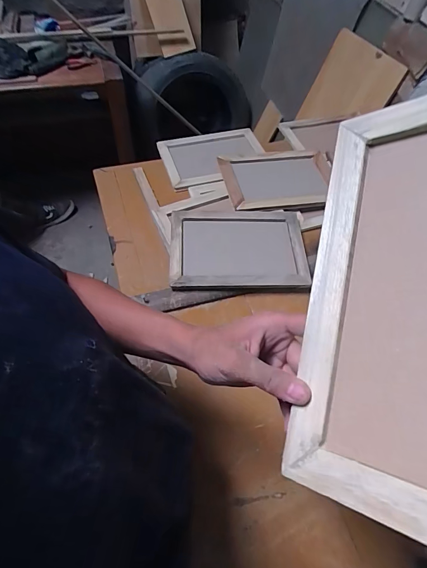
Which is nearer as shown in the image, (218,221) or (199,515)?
(199,515)

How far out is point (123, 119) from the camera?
4.368 ft

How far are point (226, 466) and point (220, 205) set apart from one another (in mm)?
560

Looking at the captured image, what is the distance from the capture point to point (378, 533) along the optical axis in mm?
502

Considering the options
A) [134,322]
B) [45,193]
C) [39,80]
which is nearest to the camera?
[134,322]

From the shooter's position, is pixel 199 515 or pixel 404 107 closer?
pixel 404 107

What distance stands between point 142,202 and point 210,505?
2.148ft

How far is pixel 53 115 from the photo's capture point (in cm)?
141.1

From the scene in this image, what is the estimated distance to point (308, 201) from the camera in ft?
2.799

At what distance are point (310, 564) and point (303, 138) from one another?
3.504 ft

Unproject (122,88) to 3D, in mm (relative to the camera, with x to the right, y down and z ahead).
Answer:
(-334, -714, 1251)

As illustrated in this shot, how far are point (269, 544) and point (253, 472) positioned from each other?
0.095 metres

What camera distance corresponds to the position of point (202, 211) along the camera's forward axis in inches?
32.05

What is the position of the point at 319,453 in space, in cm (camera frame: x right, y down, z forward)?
(7.4, 11.8, 23.7)

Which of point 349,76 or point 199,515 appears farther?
point 349,76

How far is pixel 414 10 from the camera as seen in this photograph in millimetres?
1029

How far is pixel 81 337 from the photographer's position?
0.849ft

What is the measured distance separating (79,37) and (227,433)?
1.476 metres

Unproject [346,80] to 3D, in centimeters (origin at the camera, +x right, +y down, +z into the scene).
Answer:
(48.4, -74.2, 124.3)

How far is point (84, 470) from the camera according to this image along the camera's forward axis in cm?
22.3

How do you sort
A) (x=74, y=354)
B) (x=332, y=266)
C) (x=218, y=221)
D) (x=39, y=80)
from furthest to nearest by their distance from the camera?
(x=39, y=80)
(x=218, y=221)
(x=332, y=266)
(x=74, y=354)

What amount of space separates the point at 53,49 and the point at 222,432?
1420 mm

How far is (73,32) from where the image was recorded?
127.6 cm
